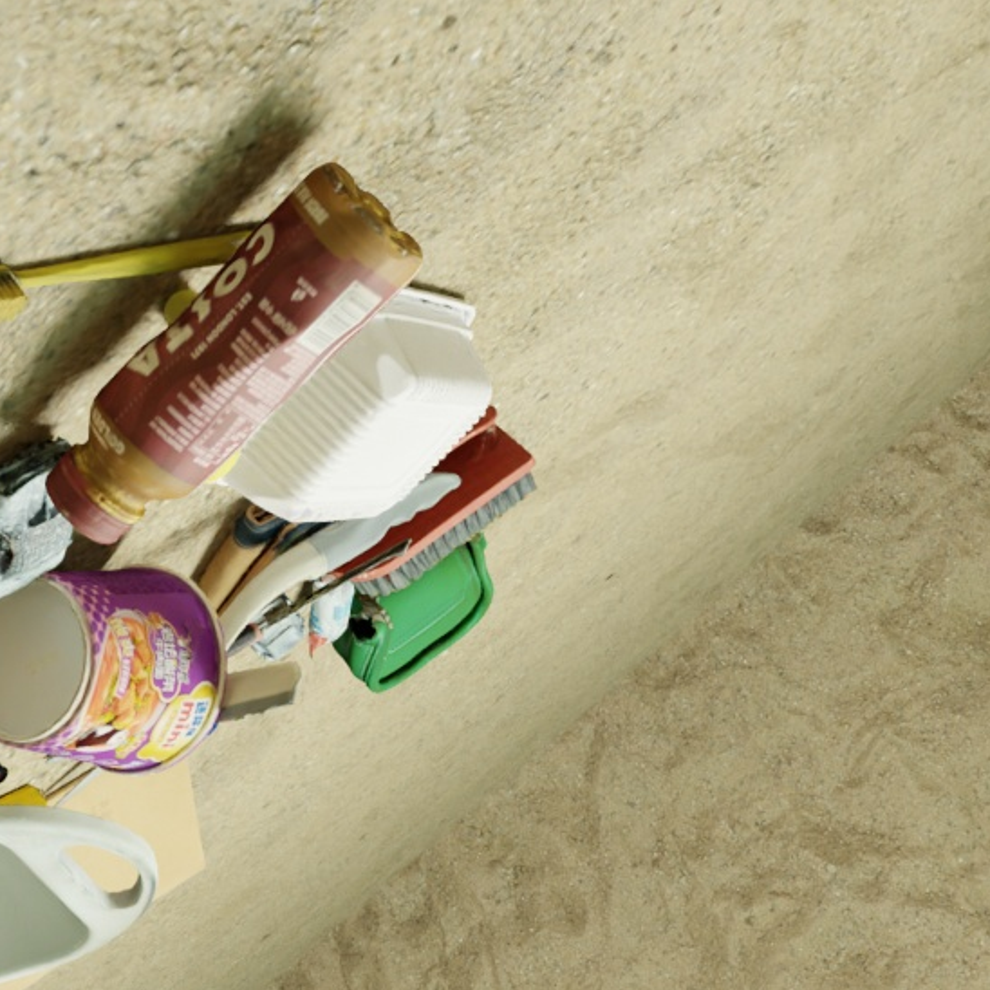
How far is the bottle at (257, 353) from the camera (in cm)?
66.1
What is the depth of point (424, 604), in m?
1.198
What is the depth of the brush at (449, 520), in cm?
106.7
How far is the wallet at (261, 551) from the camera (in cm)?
98.8
